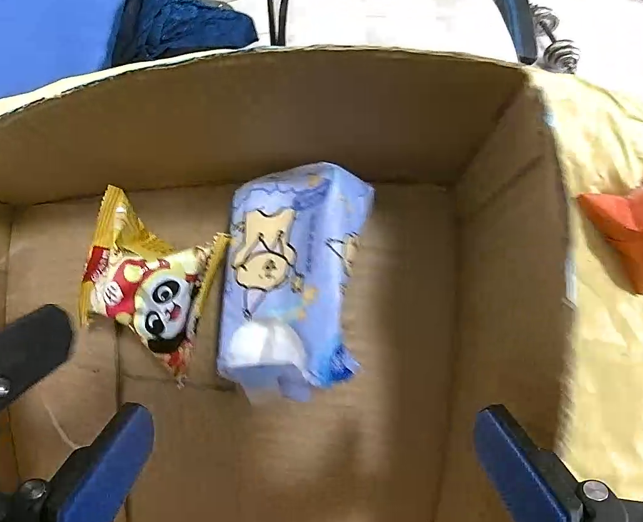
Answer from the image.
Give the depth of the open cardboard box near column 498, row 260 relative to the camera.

~5.6 in.

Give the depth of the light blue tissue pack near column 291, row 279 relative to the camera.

~6.2 in.

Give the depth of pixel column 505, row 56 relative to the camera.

~21.5 in.

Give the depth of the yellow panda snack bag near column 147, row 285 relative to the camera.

~6.5 in.

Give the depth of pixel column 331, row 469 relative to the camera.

~7.3 in.

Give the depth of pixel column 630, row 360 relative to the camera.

~7.2 in.

